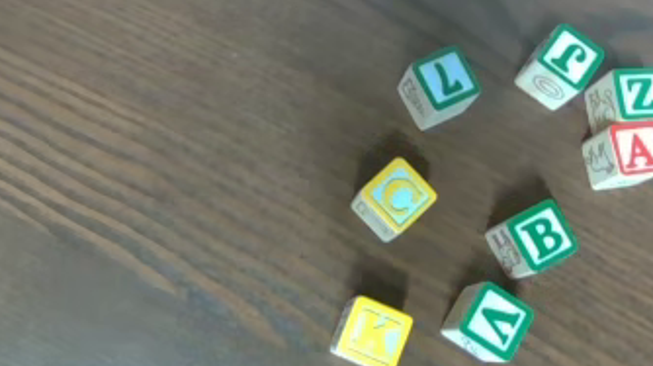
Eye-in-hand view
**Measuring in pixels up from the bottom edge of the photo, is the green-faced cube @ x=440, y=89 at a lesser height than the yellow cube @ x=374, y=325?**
no

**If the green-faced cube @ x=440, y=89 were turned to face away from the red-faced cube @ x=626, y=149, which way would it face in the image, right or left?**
left

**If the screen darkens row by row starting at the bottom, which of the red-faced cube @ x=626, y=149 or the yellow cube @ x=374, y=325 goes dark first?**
the yellow cube

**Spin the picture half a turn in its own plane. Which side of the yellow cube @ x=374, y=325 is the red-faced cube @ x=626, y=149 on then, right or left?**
left

